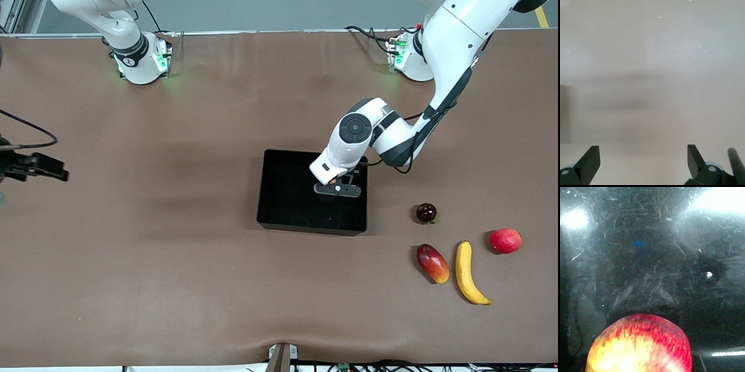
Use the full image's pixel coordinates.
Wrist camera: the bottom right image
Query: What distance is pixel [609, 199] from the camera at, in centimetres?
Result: Roughly 18.4cm
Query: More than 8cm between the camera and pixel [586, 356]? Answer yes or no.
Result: Yes
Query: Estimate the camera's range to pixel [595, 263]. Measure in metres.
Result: Roughly 0.193m
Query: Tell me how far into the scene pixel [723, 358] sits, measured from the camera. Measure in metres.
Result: Roughly 0.209m
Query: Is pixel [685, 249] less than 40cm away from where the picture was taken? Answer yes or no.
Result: Yes
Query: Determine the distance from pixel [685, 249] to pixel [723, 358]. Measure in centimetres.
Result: Roughly 10.1cm
